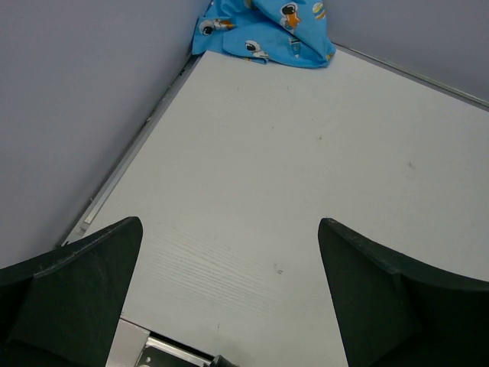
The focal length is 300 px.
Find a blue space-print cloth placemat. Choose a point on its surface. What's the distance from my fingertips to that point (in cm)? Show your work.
Where the fingertips would meet: pixel (229, 222), depth ≈ 14.9 cm
Blue space-print cloth placemat: pixel (260, 30), depth ≈ 65.5 cm
Forward = object depth − fingertip depth = 65.5 − 14.9 = 50.6 cm
Right of the fingertips ≈ 5.1 cm
Down from the fingertips ≈ -36.5 cm
Straight-line distance = √(forward² + right² + down²) = √(50.6² + 5.1² + (-36.5)²) = 62.6 cm
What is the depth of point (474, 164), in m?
0.61
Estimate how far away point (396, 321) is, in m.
0.07
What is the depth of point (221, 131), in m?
0.55
